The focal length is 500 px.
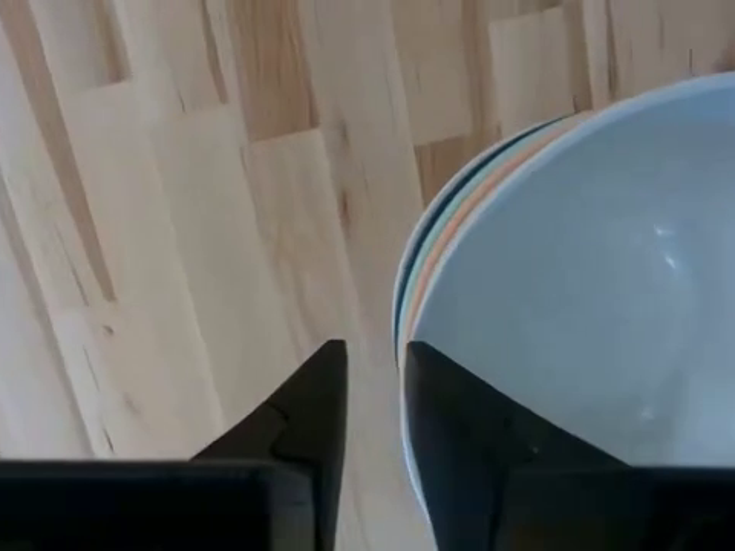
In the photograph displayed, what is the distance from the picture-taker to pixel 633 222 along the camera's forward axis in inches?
6.04

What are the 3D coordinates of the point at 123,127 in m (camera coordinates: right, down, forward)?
(-0.130, -0.079, 0.257)

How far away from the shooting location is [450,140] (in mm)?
254

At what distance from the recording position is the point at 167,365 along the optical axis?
0.283 m

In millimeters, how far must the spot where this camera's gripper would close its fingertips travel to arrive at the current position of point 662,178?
97

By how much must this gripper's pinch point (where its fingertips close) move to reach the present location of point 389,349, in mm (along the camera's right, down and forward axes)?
(8, 21, 168)

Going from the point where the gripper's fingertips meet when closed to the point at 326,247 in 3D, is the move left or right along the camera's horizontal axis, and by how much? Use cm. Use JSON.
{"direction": "left", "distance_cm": 2.6}

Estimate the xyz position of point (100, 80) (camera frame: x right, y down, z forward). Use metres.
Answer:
(-0.140, -0.103, 0.252)

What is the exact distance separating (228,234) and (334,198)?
6.1cm

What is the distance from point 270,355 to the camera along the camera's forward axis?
28.1cm

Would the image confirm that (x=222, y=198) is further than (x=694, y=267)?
Yes

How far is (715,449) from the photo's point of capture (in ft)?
0.581

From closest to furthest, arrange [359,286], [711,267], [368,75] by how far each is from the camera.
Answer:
[711,267], [368,75], [359,286]

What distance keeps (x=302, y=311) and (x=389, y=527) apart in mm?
145

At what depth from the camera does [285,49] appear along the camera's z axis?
247 mm

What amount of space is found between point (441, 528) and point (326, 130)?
0.697ft

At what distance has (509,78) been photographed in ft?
0.811

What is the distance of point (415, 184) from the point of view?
0.259 meters

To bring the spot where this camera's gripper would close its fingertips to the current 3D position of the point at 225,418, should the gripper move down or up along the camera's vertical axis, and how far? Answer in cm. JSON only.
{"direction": "down", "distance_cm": 6.5}

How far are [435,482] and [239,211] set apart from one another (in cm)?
21.1

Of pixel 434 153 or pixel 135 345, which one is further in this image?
pixel 135 345

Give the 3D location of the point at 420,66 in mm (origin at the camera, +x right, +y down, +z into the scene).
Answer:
(26, -103, 247)

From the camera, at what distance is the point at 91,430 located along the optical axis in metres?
0.294

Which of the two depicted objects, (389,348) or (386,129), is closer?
(386,129)

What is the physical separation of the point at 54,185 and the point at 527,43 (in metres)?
0.259

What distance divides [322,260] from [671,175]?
0.168 metres

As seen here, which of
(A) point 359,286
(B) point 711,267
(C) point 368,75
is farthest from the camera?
(A) point 359,286
